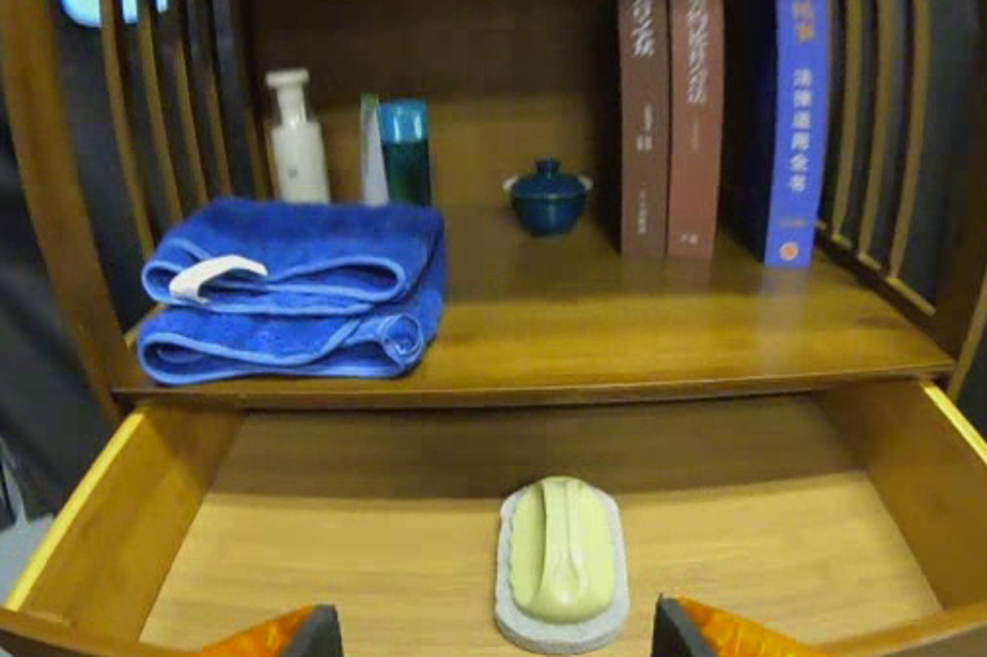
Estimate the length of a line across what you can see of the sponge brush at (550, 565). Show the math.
Real size ≈ 7.1 cm
Opposite edges: (496, 565), (627, 565)
Size in the image = 627 − 496 = 131 px
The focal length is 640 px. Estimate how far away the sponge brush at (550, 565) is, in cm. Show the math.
Distance from the camera = focal length × real size / size in the image = 640 × 7.1 / 131 = 34.7 cm
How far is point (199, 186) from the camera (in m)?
0.457
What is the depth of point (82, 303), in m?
0.307
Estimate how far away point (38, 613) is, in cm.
21.1
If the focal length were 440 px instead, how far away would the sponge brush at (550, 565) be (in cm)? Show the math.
Distance from the camera = focal length × real size / size in the image = 440 × 7.1 / 131 = 23.8 cm
